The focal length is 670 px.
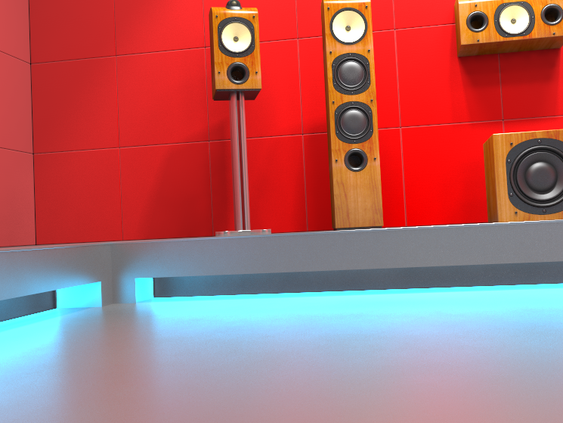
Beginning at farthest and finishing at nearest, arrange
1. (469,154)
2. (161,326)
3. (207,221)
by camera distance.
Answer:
1. (207,221)
2. (469,154)
3. (161,326)

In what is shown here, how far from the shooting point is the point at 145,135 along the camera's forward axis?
3596 mm

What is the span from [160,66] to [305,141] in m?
0.89

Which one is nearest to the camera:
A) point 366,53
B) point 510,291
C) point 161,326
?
point 161,326

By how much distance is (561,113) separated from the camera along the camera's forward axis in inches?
126

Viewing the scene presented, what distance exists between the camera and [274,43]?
3473 millimetres

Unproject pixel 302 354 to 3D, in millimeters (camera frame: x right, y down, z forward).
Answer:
(46, 305, 1440)

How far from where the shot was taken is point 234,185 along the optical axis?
299 centimetres

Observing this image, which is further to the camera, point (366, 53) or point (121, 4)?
point (121, 4)

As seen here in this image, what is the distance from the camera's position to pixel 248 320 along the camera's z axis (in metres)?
2.04

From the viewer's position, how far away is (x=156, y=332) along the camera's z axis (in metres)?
1.89

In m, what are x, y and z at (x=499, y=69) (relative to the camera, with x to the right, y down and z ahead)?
(1.08, -0.70, 3.26)

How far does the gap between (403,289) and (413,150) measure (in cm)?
88

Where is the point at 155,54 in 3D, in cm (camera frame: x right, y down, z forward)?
(-68, -84, 359)

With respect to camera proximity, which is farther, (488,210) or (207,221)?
(207,221)

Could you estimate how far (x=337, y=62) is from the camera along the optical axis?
285 cm

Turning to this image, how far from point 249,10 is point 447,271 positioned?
56.1 inches

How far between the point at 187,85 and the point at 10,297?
1.78 m

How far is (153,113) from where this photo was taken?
3.59 meters

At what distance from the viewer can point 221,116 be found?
3.52 m

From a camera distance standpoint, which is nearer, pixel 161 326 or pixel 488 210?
pixel 161 326

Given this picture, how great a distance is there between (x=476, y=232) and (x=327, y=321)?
868 mm

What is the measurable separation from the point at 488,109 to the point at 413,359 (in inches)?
88.1
